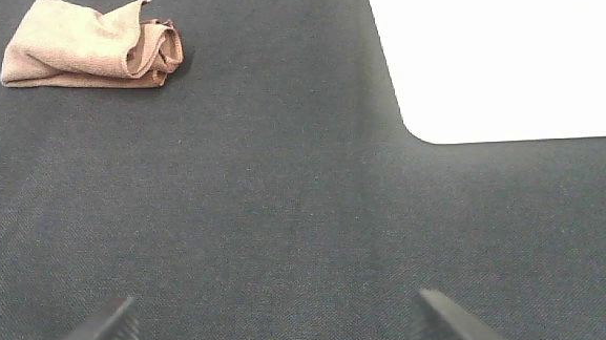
Q1. How much is the width of the towel?
A1. Approximately 8.3 cm.

Q2. length the towel please
A2. Approximately 16.8 cm.

Q3. Camera distance of the bin?
A3. Approximately 49.2 cm.

Q4. Give the depth of the towel relative to the camera.
A4. Approximately 51.8 cm.

